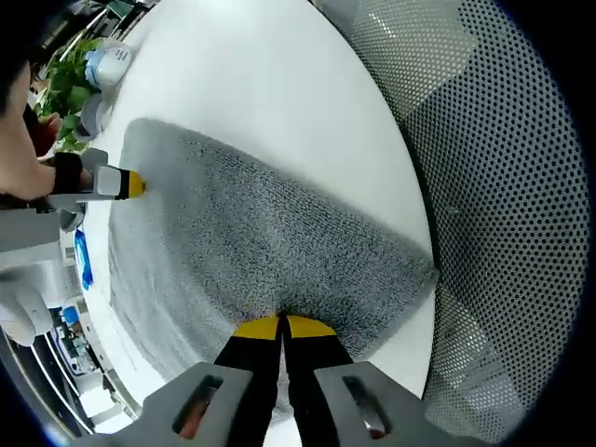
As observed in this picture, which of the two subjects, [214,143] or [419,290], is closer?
[419,290]

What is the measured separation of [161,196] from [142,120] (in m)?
0.142

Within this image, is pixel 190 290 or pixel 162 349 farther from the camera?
pixel 162 349

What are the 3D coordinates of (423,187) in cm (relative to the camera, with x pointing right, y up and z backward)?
(7.7, 2.3, -9.5)

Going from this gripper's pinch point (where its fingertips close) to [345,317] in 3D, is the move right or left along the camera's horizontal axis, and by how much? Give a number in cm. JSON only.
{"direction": "right", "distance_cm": 3.6}

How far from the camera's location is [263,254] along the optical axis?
0.399 feet

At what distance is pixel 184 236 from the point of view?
14.5 centimetres

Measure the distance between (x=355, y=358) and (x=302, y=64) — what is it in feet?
0.686

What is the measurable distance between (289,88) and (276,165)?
0.058 metres

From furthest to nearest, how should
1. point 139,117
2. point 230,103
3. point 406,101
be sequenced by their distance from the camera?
point 139,117 → point 230,103 → point 406,101

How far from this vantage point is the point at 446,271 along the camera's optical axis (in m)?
0.086

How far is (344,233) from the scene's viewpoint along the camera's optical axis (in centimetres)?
10.6

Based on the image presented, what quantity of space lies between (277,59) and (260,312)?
0.627 feet

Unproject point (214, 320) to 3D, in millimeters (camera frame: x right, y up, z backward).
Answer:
(-62, -77, -140)

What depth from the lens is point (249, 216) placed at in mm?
123

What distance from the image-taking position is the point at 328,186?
10.8 centimetres

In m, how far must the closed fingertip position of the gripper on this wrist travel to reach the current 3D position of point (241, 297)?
0.032

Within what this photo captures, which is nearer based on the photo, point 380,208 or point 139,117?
point 380,208

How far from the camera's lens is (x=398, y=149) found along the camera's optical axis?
0.093 meters

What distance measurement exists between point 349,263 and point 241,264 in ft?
0.228

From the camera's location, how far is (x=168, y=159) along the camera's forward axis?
15.2cm

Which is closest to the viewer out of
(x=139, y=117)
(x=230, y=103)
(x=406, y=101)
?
(x=406, y=101)

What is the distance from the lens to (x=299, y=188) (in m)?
0.112

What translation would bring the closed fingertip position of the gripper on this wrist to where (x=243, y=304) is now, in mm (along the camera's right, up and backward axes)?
(-31, -4, -5)

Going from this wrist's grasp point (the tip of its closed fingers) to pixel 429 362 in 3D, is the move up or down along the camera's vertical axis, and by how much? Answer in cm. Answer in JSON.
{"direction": "down", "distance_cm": 4.7}

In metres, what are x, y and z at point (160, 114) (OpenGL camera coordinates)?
(-0.150, 0.130, -0.162)

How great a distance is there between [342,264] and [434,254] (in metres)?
0.058
